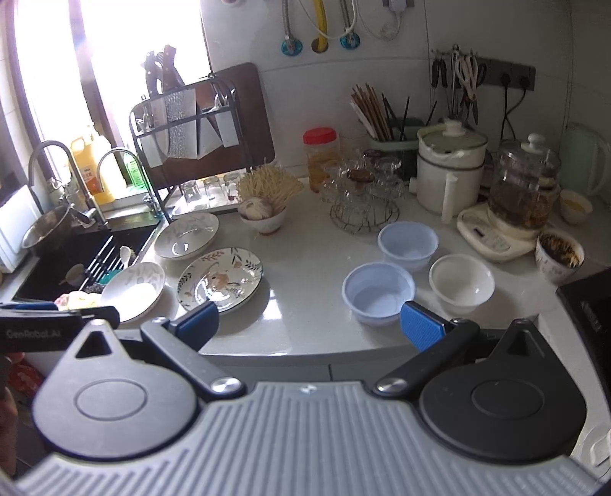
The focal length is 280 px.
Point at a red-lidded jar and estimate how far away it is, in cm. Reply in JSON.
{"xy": [321, 143], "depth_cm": 71.0}
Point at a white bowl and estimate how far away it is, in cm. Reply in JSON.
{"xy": [461, 281], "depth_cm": 45.9}
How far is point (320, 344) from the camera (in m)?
0.421
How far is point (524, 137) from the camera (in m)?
0.731
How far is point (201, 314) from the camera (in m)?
0.110
